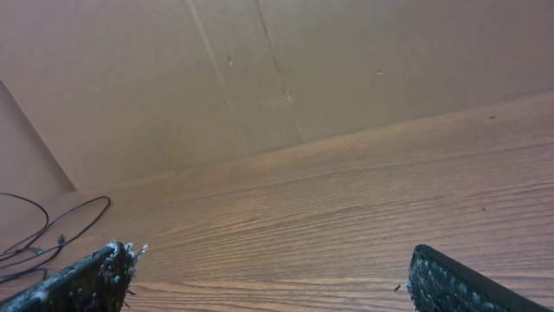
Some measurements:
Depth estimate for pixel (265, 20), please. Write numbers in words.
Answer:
Fifty-six centimetres.
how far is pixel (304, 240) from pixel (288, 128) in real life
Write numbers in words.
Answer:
Thirty-three centimetres.
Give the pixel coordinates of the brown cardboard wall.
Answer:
(259, 78)
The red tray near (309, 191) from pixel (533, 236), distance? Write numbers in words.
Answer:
No red tray in view.
